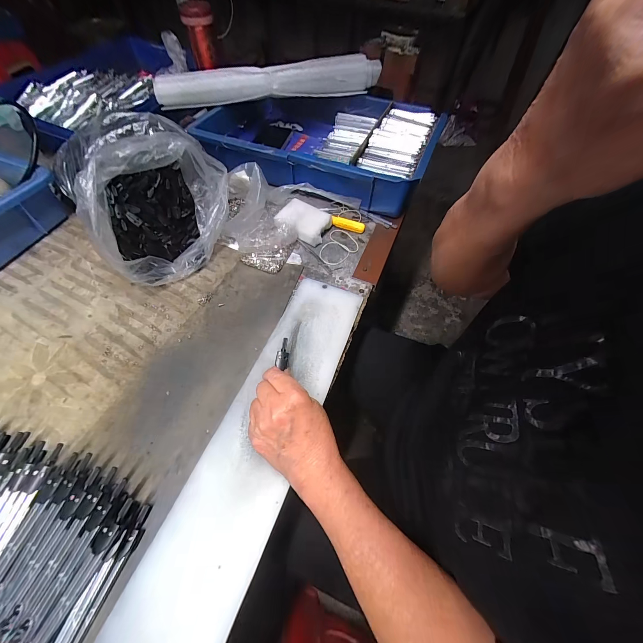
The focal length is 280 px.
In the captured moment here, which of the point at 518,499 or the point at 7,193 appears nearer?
the point at 518,499

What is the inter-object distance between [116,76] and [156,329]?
1.888 ft

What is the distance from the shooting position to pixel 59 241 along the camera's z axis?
0.434 meters

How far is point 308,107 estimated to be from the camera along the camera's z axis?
0.576 meters

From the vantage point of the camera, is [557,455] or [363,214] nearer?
[557,455]

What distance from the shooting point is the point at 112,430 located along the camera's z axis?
0.979 ft

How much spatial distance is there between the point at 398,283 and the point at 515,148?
4.022 feet

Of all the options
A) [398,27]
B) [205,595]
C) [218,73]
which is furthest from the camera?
[398,27]

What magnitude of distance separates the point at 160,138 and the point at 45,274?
27.6 centimetres

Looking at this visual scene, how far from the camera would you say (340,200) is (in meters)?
0.487

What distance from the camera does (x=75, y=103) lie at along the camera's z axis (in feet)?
1.650

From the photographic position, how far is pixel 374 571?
21.2 centimetres

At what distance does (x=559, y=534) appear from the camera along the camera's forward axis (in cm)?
14.3

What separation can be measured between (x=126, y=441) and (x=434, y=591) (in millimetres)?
311

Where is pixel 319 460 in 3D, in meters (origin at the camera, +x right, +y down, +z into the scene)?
(-0.002, 0.125, 0.248)

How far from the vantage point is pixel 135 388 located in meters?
0.323

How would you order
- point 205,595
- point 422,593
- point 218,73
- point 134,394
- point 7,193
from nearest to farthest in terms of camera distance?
1. point 422,593
2. point 205,595
3. point 134,394
4. point 7,193
5. point 218,73

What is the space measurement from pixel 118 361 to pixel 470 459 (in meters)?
0.388

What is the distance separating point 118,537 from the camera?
0.757 ft

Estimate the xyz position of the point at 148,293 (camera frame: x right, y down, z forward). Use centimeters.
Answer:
(-24.6, -4.0, 39.4)

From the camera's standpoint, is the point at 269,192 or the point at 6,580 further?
the point at 269,192

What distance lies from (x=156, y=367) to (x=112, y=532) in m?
0.163

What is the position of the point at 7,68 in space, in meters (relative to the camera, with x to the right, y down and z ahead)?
(-1.250, -1.011, 1.103)
